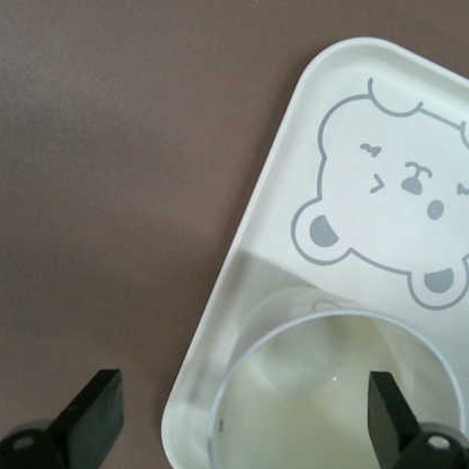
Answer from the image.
Robot, is the small off-white tapered cup at x=334, y=407 under 0.03 meters from your finger tips?
Answer: No.
